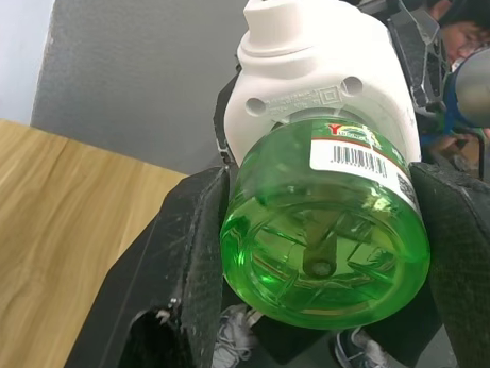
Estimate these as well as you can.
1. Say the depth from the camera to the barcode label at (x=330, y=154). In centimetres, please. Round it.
Close to 9 cm.
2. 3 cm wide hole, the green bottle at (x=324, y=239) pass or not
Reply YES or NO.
NO
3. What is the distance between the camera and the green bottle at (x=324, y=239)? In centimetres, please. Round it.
I'd say 9 cm.
